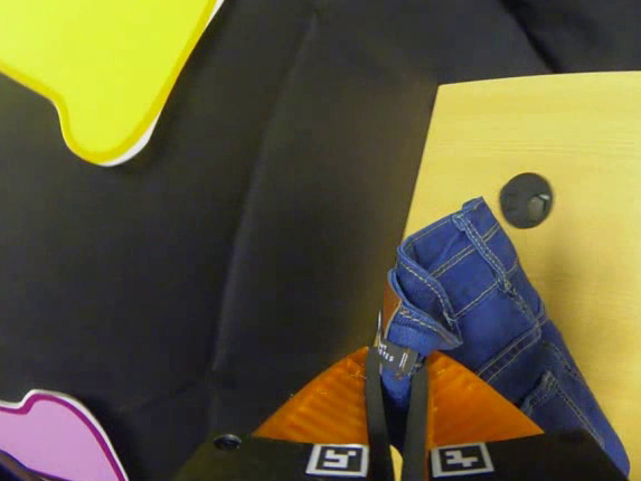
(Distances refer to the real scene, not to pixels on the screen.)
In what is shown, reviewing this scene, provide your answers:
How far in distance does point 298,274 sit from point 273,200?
0.071m

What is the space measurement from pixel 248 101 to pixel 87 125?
0.108 m

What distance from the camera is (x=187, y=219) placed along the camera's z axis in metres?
0.207

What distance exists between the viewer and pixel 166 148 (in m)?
0.189

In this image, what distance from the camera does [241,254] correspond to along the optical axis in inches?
9.40

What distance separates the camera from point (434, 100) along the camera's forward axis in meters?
0.394

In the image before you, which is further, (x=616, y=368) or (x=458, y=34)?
(x=458, y=34)

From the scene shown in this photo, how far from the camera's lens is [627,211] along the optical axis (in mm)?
215

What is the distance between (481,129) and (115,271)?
370 millimetres

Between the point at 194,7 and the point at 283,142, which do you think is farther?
the point at 283,142

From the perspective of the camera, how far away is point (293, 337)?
29.1 cm

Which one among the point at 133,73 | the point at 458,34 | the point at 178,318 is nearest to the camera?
the point at 133,73

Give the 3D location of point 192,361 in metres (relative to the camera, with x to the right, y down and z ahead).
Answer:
(-0.089, 0.095, 0.223)

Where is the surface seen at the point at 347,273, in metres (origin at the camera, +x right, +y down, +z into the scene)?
(0.024, 0.035, 0.331)

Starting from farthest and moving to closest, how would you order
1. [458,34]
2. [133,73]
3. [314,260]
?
[458,34], [314,260], [133,73]

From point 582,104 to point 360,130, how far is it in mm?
222

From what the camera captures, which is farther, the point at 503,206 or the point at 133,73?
the point at 503,206

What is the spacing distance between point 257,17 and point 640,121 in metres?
0.335

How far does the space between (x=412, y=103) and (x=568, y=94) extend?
0.563 feet

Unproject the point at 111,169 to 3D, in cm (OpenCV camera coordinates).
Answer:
(-11.7, -3.8, 16.9)

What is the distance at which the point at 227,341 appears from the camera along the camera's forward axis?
0.243 meters

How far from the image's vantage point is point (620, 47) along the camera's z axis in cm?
40.1

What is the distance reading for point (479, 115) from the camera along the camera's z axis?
13.64 inches
